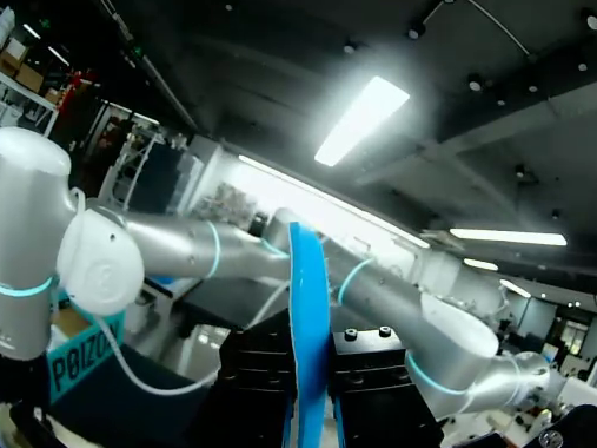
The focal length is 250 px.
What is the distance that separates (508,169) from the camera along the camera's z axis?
93.17 inches

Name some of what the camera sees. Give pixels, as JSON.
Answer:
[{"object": "insole", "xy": [309, 330]}]

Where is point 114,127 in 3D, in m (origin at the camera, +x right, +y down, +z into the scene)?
(-3.893, -1.969, 3.885)

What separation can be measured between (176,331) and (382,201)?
190.18 inches

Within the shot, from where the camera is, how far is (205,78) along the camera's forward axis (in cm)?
378.7

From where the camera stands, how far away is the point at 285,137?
4804 mm

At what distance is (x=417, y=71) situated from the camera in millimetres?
1947

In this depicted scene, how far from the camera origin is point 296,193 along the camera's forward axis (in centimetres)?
533.3

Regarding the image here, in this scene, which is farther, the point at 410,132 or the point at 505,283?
the point at 505,283

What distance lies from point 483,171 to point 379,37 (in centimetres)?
219.4

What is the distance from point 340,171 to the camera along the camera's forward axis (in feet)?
16.98

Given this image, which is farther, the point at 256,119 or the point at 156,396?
the point at 256,119

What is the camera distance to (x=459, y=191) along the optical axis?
3420 millimetres

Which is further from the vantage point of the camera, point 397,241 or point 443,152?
point 397,241

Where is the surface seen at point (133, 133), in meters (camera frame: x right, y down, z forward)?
(-3.487, -1.851, 4.139)

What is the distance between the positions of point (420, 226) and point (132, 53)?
22.276 feet

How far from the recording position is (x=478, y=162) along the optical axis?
2.61m

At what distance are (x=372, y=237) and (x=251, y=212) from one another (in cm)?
267.2
